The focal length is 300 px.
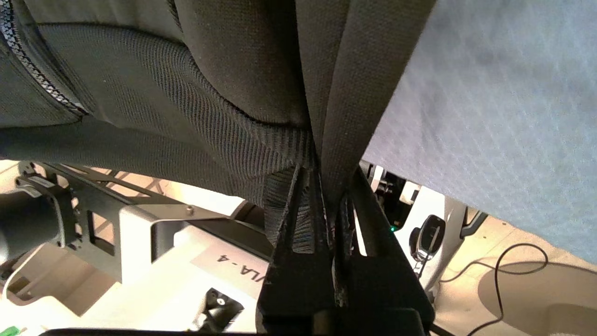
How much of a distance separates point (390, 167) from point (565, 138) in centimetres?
8.6

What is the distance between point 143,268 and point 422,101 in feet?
1.313

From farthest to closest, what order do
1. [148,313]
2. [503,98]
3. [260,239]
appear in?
[260,239]
[148,313]
[503,98]

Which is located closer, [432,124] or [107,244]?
[432,124]

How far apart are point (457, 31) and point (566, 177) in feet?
0.268

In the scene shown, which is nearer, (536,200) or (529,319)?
(536,200)

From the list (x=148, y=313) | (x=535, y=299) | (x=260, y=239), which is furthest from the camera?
(x=535, y=299)

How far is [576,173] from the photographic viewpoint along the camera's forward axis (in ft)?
0.411

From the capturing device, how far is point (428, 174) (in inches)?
6.83

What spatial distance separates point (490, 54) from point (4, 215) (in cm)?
53.3

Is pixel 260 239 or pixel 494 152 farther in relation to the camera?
pixel 260 239

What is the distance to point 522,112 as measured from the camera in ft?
0.385

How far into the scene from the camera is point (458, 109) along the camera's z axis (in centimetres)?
12.9

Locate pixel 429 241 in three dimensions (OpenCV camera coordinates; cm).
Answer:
(15.0, 8.3, 34.7)

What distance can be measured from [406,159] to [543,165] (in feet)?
0.207

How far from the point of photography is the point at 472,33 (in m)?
0.107

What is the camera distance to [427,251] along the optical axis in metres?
0.344

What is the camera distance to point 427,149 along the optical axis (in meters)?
0.156

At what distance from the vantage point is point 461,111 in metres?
0.129

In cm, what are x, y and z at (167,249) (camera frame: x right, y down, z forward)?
(-16.9, 10.1, 37.9)

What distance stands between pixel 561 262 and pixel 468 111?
931mm

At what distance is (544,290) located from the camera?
81.9 cm

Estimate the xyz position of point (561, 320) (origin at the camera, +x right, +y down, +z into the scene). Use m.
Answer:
(0.728, 0.418, 0.826)
